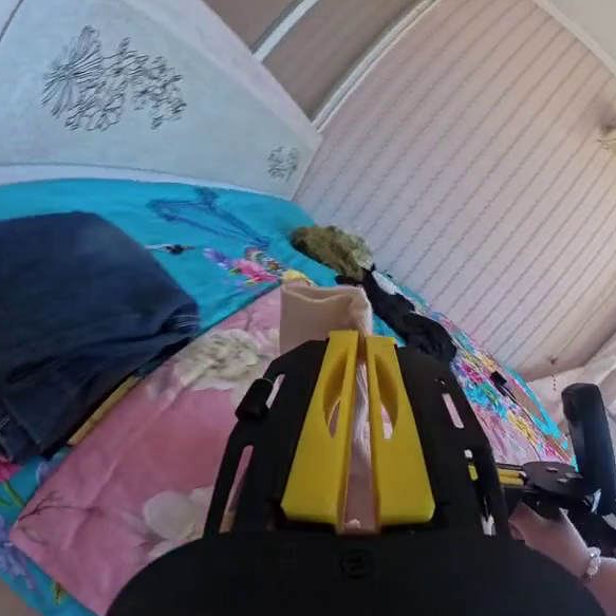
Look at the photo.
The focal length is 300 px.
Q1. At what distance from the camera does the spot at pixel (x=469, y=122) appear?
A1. approximately 171.6cm

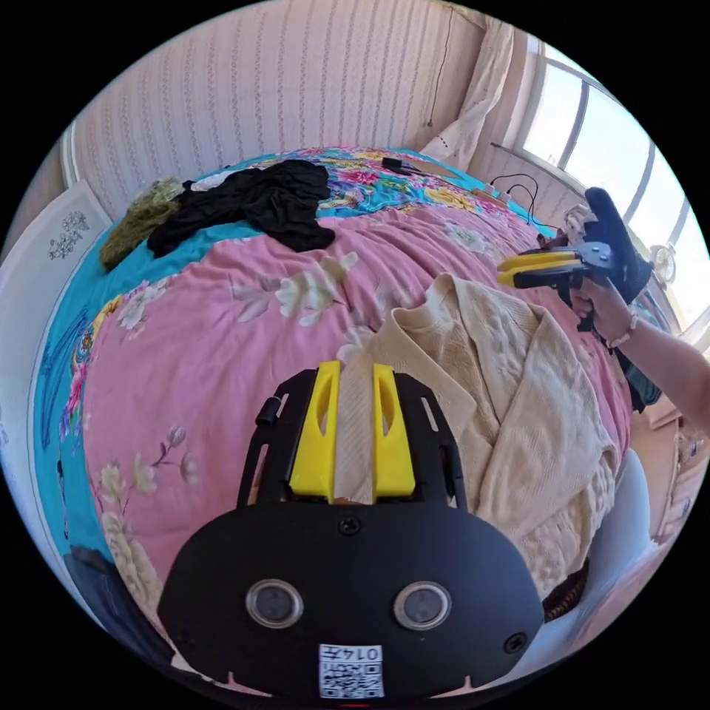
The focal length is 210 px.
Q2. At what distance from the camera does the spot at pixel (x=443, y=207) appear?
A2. approximately 56.6cm

